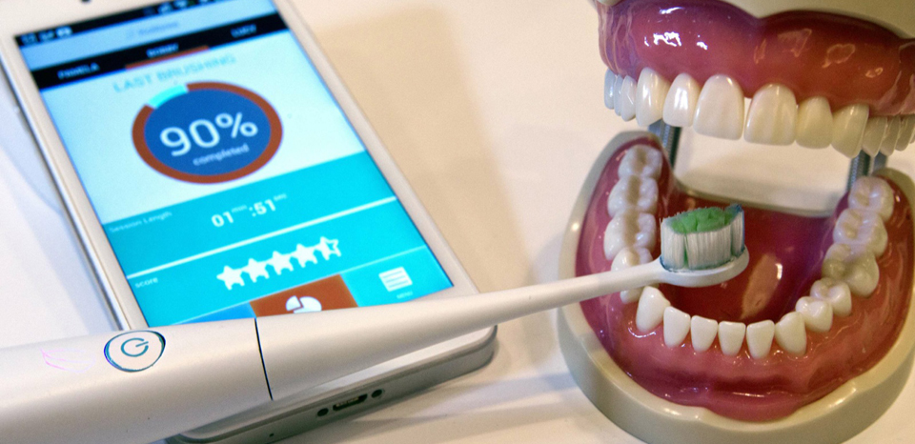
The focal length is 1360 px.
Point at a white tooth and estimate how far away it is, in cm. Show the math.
Location: (720, 109)
Endpoints: (719, 136), (721, 74)
Size in the image = sqrt((721 - 719)^2 + (136 - 74)^2) = 62 px
True size ≈ 1.1 cm
Depth = focal length * true size / size in the image = 1360 * 1.1 / 62 = 24.1 cm
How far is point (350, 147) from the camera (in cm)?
31.9
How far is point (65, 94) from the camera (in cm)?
32.1
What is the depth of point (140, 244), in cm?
29.5
